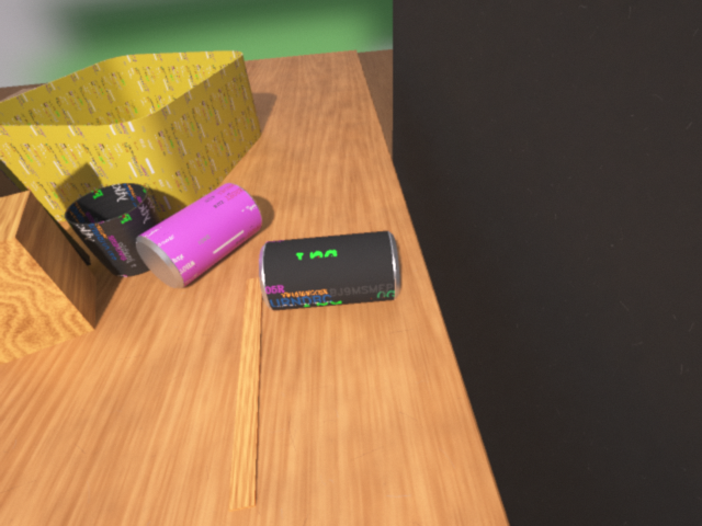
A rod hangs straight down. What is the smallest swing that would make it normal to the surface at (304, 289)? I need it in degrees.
74°
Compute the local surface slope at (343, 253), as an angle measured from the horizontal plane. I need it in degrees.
22°
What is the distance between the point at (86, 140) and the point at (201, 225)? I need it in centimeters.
17.9 centimeters
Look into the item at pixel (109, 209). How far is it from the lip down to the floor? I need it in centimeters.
6.9 centimeters
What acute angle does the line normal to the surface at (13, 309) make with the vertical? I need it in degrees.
90°
